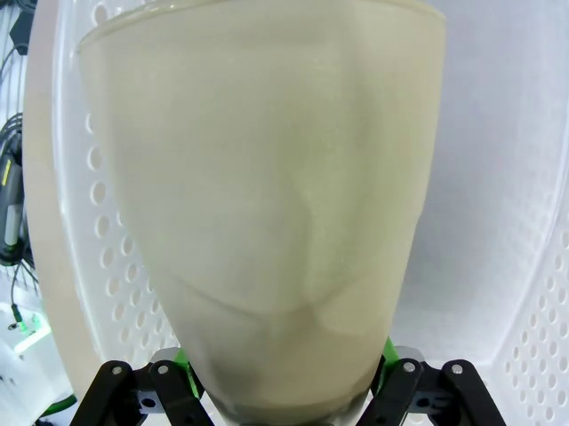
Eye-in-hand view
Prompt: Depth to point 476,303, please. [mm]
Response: 151 millimetres

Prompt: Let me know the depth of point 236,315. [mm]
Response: 72 millimetres

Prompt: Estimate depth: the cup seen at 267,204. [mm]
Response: 57 millimetres

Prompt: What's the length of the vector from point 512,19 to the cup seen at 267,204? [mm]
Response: 155 millimetres

